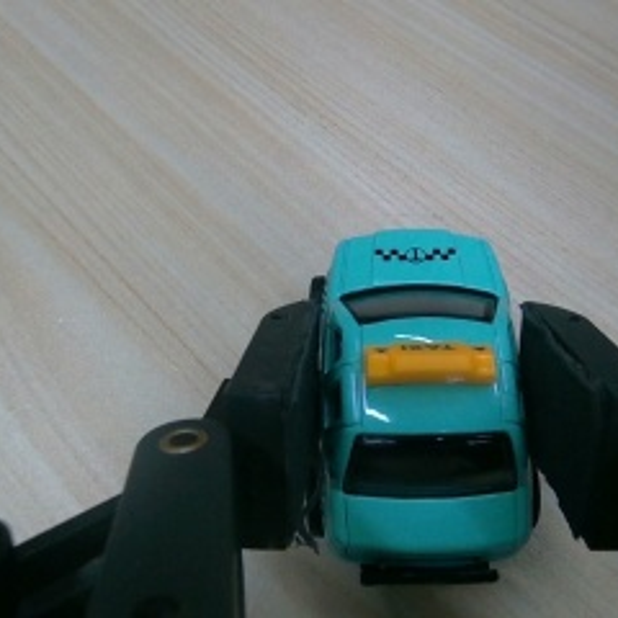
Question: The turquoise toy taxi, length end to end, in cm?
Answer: 5.5 cm end to end.

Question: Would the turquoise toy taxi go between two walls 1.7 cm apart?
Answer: No.

